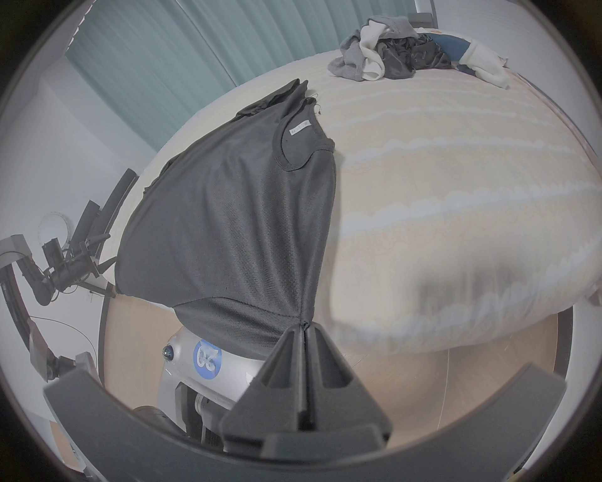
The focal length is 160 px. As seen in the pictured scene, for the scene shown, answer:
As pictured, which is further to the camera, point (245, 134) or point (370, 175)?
point (245, 134)

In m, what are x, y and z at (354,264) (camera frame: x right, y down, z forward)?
(0.036, 0.015, 0.106)

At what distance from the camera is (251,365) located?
26.1 centimetres

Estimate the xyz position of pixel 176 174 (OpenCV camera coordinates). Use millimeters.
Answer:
(-273, -147, 291)

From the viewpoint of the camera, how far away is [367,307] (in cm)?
9.5

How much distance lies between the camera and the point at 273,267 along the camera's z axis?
12.3 centimetres

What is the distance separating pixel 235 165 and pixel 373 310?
22.8 centimetres

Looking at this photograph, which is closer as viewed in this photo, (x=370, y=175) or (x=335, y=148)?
(x=370, y=175)

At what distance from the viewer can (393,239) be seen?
0.102m

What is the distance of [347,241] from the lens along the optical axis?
0.374ft

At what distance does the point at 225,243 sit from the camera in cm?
15.5

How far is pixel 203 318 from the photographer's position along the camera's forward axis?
0.137 metres

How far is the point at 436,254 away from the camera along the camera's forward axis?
0.087 m

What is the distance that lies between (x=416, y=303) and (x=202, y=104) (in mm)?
2203

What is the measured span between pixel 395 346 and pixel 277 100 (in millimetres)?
433

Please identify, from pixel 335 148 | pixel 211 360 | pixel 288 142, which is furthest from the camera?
pixel 211 360

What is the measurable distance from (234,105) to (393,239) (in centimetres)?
68.7

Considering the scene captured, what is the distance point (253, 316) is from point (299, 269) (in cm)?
5.3

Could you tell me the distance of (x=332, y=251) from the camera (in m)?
0.115

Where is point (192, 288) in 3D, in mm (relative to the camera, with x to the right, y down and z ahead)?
(-120, 53, 156)

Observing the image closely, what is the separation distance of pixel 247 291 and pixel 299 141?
17.5 cm

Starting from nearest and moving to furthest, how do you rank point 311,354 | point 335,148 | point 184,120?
point 311,354
point 335,148
point 184,120

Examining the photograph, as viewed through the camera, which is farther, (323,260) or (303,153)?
(303,153)
